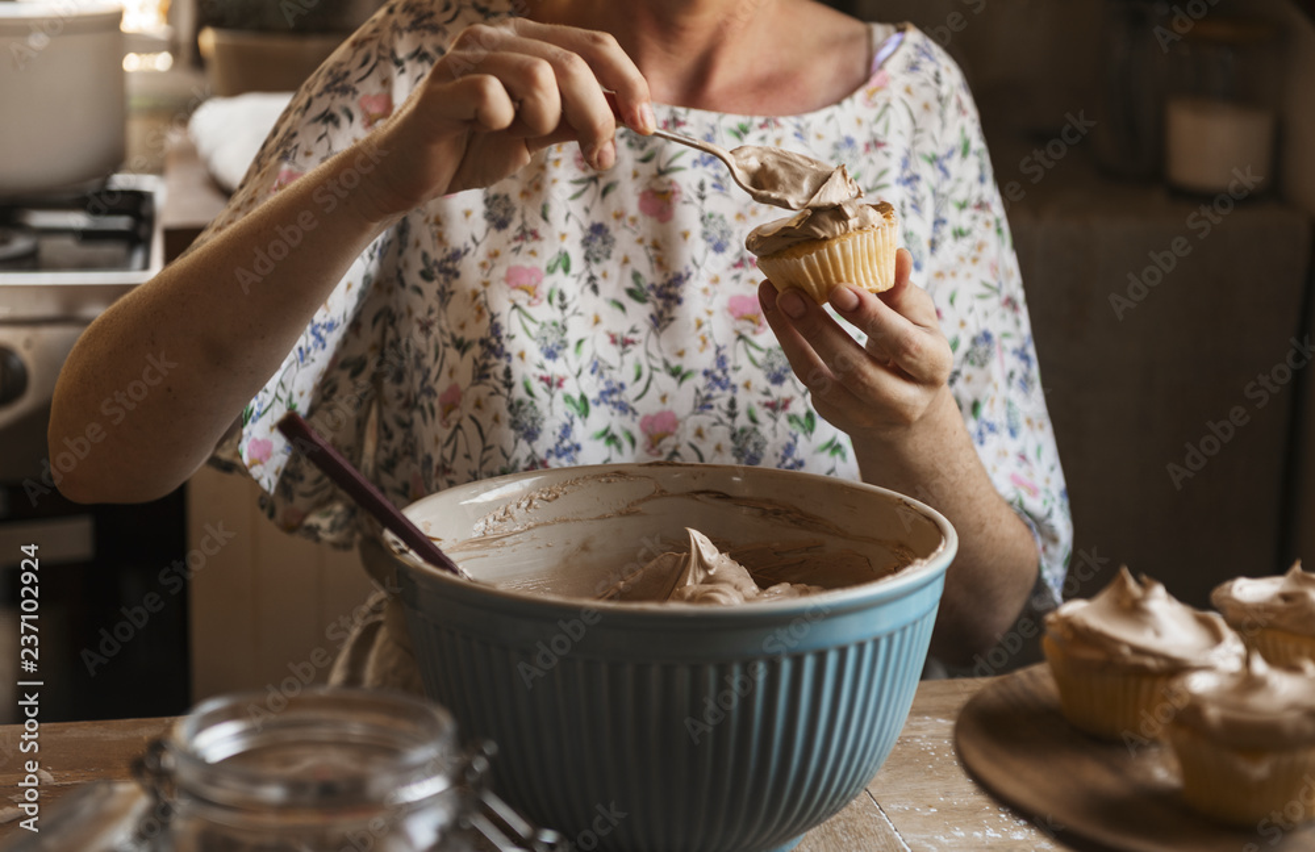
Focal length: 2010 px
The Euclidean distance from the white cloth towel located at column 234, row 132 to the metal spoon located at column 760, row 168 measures 0.9m.
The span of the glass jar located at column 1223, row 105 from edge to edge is 0.1m.
